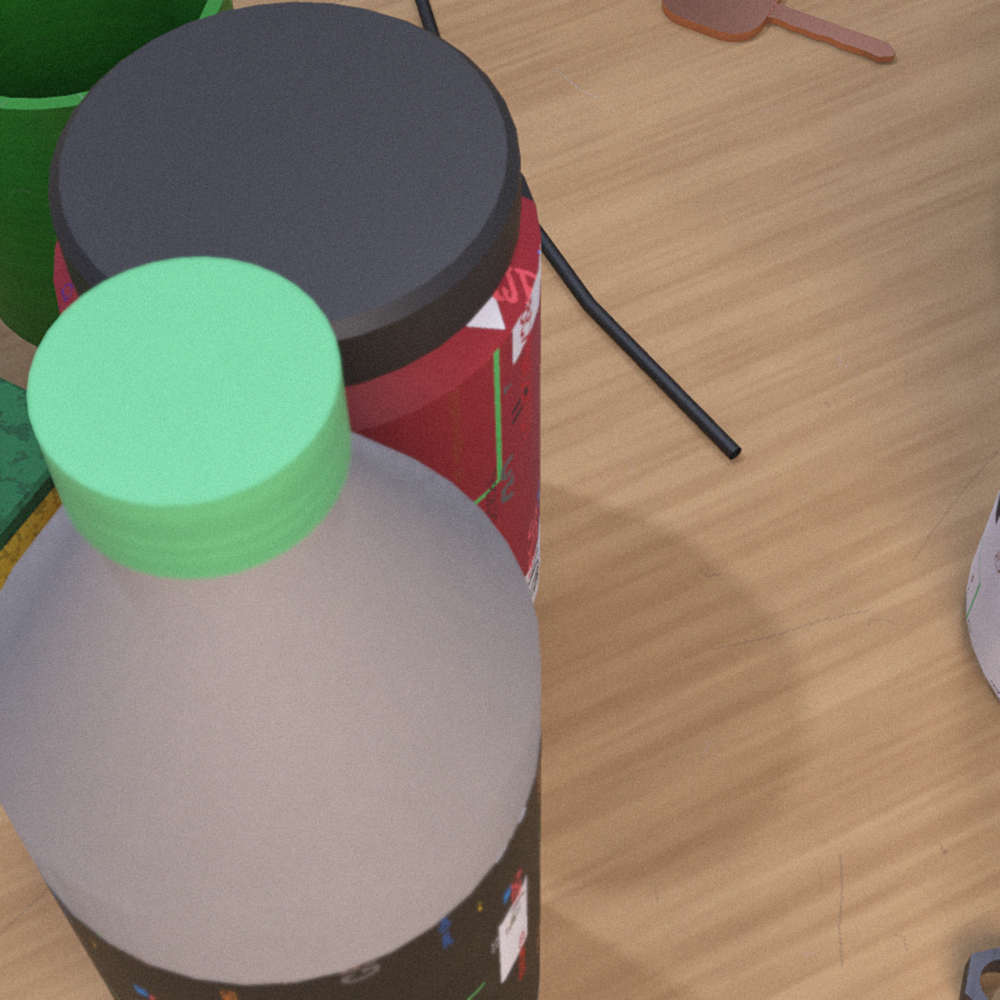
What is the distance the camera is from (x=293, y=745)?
7.62 inches

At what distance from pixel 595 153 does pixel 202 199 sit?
19.1 cm

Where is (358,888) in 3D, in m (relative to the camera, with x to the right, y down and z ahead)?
(-0.016, 0.043, 0.204)

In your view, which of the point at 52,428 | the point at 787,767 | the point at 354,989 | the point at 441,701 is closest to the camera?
the point at 52,428

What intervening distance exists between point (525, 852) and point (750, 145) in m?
0.250

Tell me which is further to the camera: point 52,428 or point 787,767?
point 787,767

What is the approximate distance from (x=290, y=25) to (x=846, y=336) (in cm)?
16.9

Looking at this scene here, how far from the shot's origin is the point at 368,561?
0.636 feet

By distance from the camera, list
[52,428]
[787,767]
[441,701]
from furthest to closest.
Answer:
[787,767] → [441,701] → [52,428]

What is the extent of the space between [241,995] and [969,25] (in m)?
0.341

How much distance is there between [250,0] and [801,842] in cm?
26.6

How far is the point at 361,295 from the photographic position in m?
0.260

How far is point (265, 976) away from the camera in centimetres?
21.6

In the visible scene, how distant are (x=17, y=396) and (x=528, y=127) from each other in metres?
0.149

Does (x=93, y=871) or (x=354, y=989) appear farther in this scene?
(x=354, y=989)

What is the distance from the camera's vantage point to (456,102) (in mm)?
281

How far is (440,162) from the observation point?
27.4 centimetres

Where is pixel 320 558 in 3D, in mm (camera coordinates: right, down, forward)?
(-19, 6, 188)

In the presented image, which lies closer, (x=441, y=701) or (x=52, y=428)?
(x=52, y=428)

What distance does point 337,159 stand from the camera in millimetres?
275

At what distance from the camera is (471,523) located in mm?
222

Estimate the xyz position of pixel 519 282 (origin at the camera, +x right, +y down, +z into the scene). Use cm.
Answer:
(0.3, -3.4, 28.4)

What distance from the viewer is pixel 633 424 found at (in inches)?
15.72
